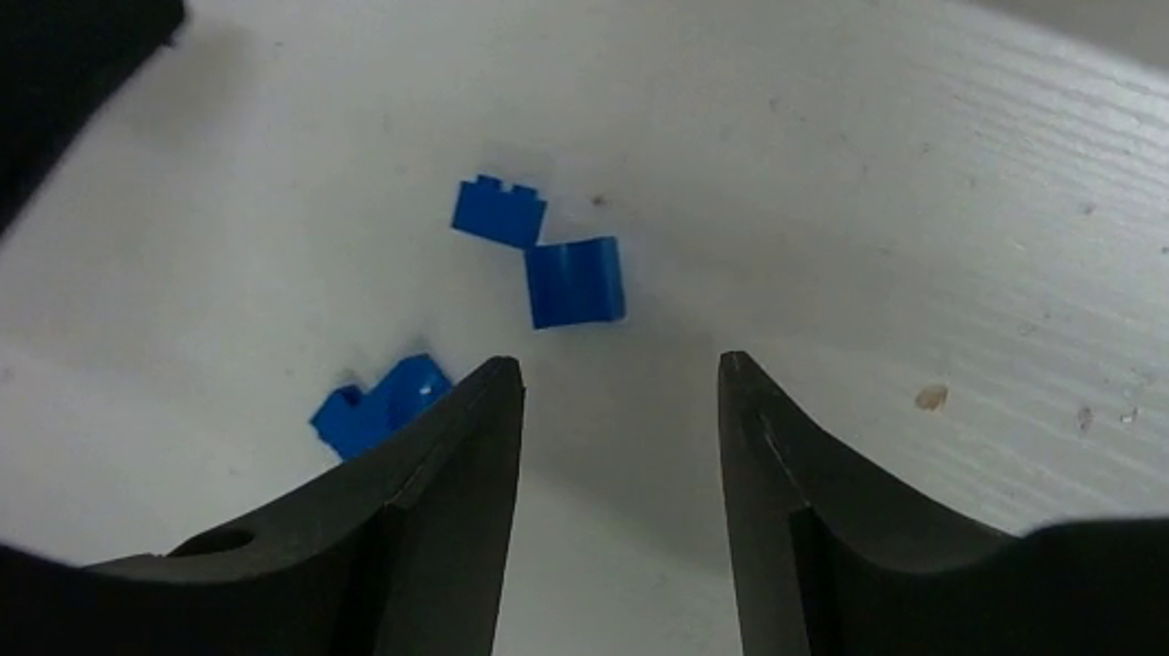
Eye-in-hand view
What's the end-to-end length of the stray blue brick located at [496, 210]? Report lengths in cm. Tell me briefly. Roughly 1.7cm at its longest.
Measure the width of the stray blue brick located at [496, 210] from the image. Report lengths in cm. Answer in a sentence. My estimate is 1.1cm.
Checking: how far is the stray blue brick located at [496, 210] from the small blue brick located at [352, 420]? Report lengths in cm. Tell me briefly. About 5.4cm.
